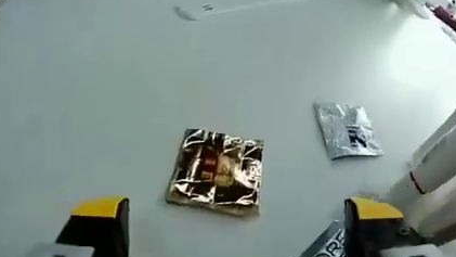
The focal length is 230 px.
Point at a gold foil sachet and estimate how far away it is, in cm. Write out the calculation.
Location: (217, 171)
Edge pixels: (174, 163), (261, 180)
Span in the image = √((261 − 174)² + (180 − 163)²) = 89 px
True span ≈ 6.3 cm
Depth = focal length × true span ÷ span in the image = 230 × 6.3 ÷ 89 = 16.3 cm
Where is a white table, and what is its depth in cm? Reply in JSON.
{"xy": [83, 88], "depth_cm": 19.4}
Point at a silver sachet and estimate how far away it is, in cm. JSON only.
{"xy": [347, 131], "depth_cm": 19.4}
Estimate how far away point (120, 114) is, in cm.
18.0
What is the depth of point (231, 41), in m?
0.276
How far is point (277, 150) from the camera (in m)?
0.177
